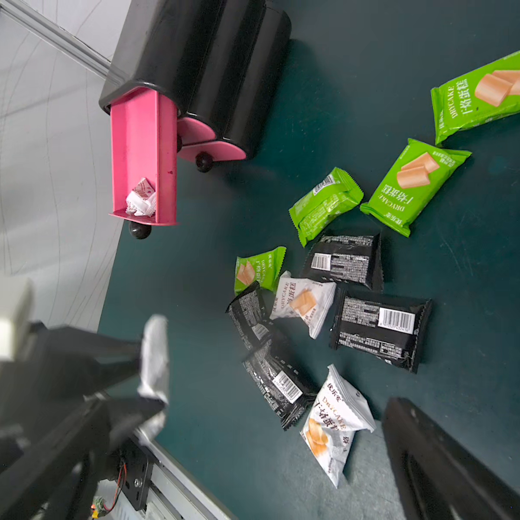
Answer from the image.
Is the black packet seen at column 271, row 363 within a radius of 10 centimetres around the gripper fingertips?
no
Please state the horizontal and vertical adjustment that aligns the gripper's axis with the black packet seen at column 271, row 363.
right by 3.1 centimetres, down by 13.9 centimetres
